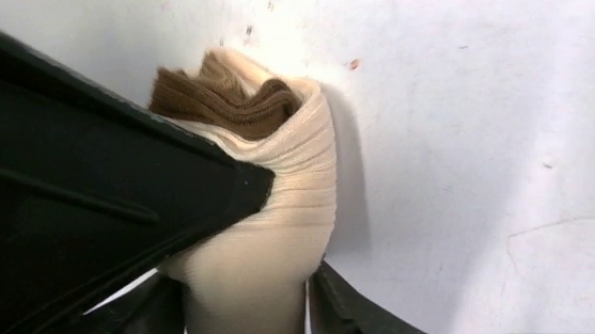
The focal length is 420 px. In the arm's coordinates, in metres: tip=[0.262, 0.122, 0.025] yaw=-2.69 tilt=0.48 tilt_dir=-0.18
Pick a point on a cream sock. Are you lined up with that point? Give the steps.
Cream sock: at (246, 275)
Spot straight below the gripper: (247, 266)
Error right in the picture ≈ 0.014 m
Error up in the picture ≈ 0.027 m, ignoring height (the point only appears below the landing spot because of the viewpoint)
Picture right, in the arm's axes = (cos(yaw), sin(yaw)) = (cos(-2.69), sin(-2.69)) = (-0.900, -0.436)
Picture up, in the arm's axes = (-sin(yaw), cos(yaw)) = (0.436, -0.900)
Move = error right × picture right + error up × picture up = 0.014 × (-0.900, -0.436) + 0.027 × (0.436, -0.900) = (-0.001, -0.030) m
New position = tip + move = (0.262, 0.122) + (-0.001, -0.030) = (0.261, 0.092) m
Length of the move = √((-0.001)² + (-0.030)²) = 0.030 m
Lined up (within 0.02 m)? 0.030 ≥ 0.02, so no
